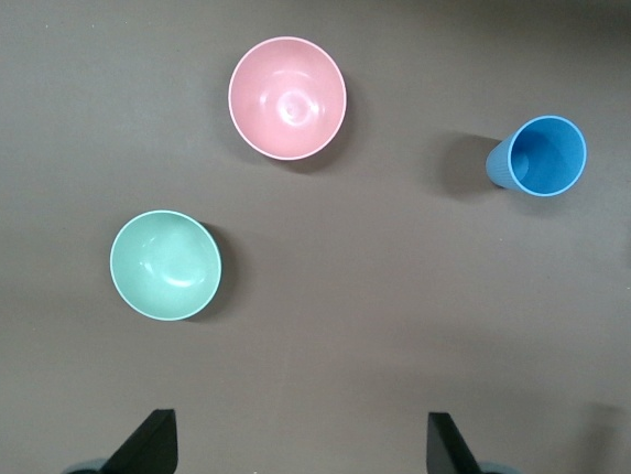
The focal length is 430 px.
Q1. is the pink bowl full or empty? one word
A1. Empty

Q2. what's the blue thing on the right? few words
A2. A blue cup

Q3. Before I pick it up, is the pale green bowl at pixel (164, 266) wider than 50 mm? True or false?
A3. true

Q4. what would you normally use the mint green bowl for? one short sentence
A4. It's normally used for holding or serving food.

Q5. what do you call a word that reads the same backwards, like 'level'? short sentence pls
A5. It's called a palindrome.

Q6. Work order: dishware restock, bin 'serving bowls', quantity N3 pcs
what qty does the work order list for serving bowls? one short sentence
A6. The work order lists N3 pcs of serving bowls.

